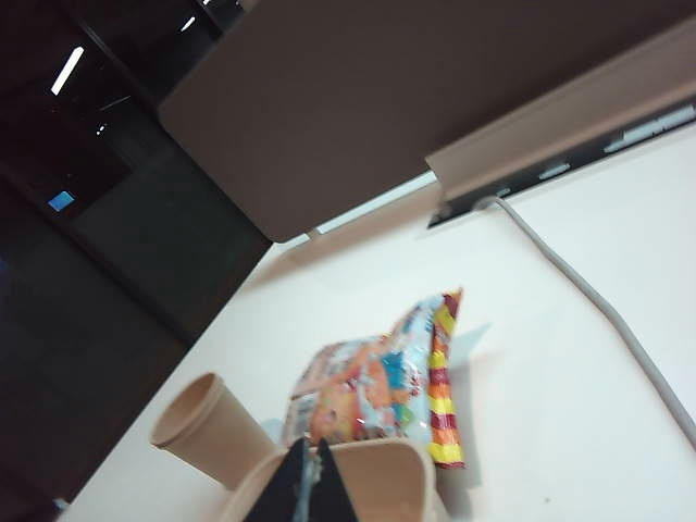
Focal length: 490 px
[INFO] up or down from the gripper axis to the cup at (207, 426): down
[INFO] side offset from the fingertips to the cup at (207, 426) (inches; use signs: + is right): -4.7
